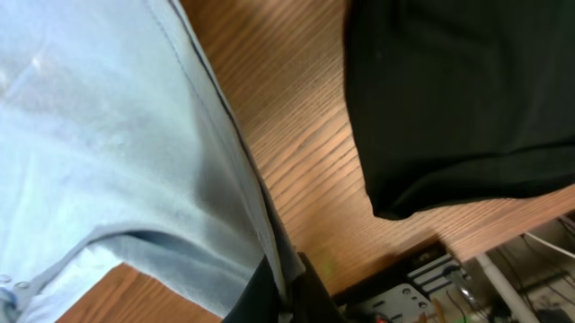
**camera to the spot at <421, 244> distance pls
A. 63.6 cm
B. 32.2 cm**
B.

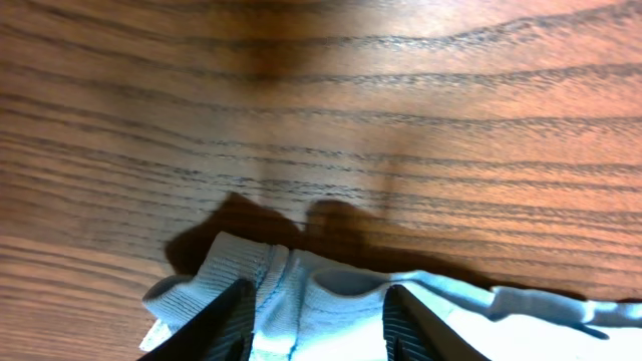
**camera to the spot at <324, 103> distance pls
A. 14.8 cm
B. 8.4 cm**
B.

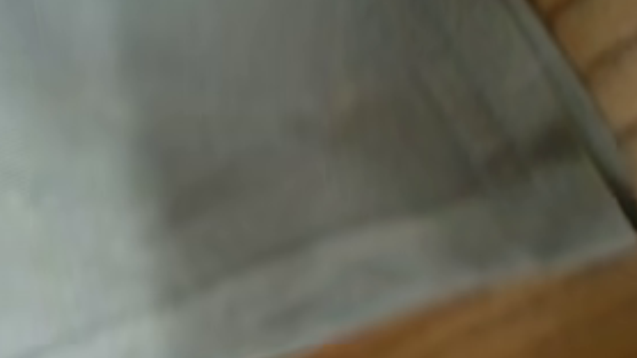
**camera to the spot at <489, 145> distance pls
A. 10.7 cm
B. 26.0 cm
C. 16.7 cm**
A.

